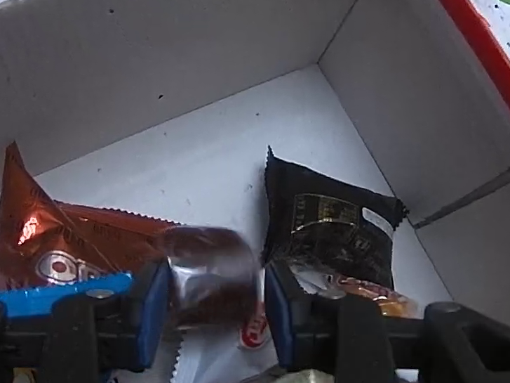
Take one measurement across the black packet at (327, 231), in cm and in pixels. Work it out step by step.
Real size ≈ 3.8 cm
Endpoints: (319, 268), (339, 181)
Apparent size = √((339 - 319)² + (268 - 181)²) = 89 px
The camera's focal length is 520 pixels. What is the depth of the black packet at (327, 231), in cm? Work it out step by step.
Depth = focal length × real size / apparent size = 520 × 3.8 / 89 = 22.2 cm
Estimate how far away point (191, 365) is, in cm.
17.4
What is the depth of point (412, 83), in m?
0.212
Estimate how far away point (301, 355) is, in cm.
10.3
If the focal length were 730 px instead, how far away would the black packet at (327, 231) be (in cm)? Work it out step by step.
Depth = focal length × real size / apparent size = 730 × 3.8 / 89 = 31.2 cm
